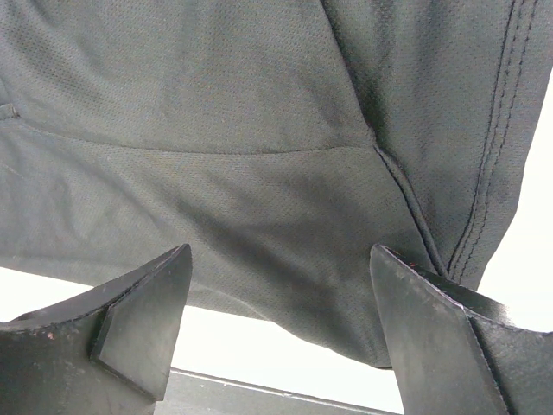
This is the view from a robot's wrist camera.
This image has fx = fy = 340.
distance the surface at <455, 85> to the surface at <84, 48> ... 15.5 cm
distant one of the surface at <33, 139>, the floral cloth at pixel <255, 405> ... no floral cloth in view
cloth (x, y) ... <242, 130>
